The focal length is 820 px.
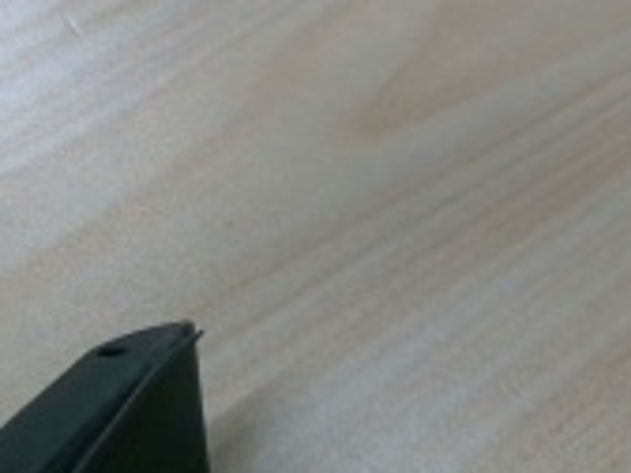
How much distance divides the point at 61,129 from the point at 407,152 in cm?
5.7

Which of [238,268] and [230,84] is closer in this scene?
[238,268]

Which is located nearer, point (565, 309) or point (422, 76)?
point (565, 309)

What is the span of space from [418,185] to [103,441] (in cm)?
7.2

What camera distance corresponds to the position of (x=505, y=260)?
0.118 meters

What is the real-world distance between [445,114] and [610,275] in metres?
0.040

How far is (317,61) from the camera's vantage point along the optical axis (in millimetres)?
147

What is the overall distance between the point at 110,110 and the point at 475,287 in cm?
6.9

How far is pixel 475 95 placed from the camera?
138mm

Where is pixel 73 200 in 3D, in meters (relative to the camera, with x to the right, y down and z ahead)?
(-0.037, -0.005, 0.135)

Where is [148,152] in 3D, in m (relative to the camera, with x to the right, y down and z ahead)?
(-0.026, -0.013, 0.139)

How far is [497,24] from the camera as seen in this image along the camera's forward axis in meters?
0.147

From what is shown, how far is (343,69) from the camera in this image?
14.5 cm

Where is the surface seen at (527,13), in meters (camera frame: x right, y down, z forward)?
(0.039, -0.041, 0.147)

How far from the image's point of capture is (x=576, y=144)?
0.129m

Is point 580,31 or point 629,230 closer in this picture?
point 629,230

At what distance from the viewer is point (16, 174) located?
0.459 feet

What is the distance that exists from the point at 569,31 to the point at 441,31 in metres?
0.023

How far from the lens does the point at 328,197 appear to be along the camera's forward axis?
0.130 meters

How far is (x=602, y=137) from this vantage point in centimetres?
12.9

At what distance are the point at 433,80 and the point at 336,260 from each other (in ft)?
0.129
